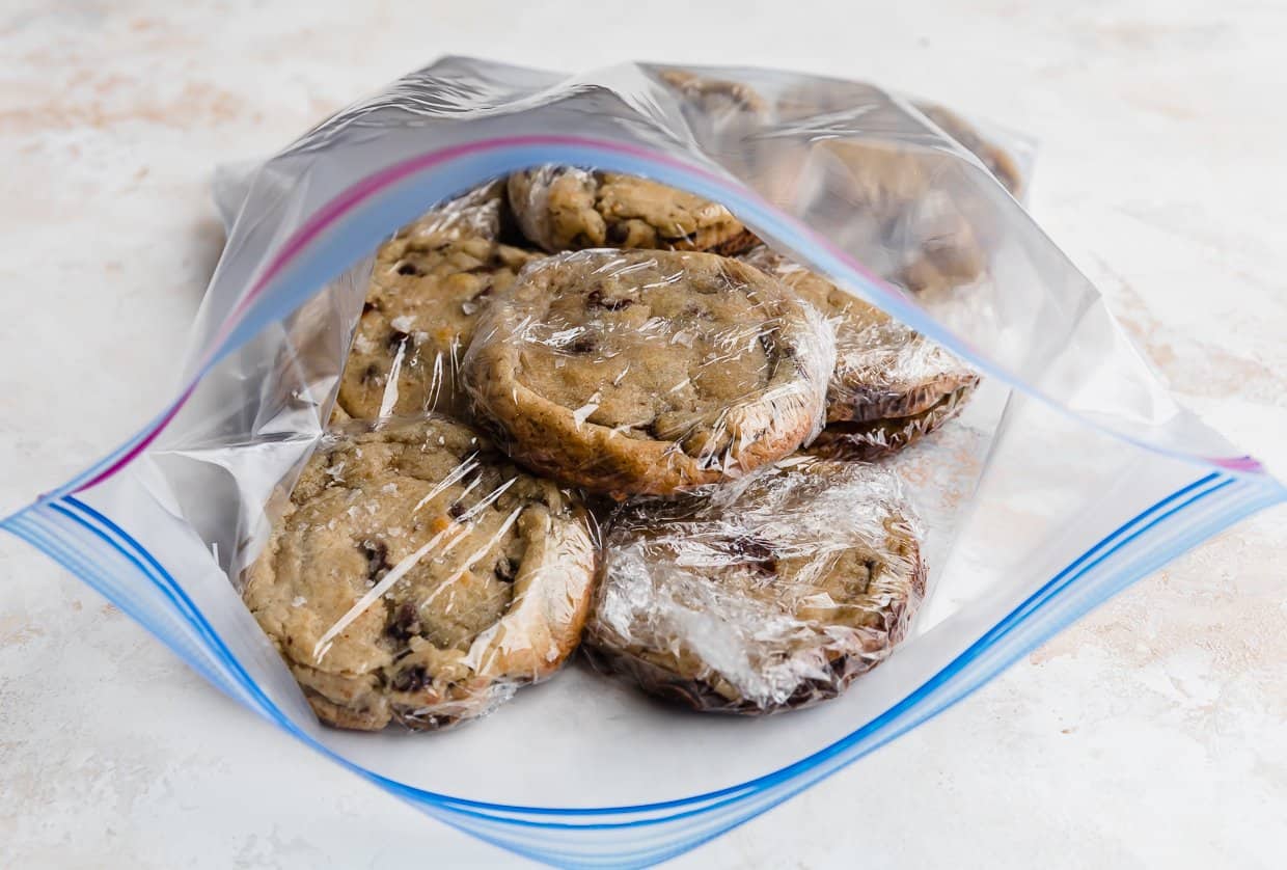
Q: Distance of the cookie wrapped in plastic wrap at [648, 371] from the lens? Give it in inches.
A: 17.9 in
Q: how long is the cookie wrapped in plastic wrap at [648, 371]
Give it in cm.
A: 8.3 cm
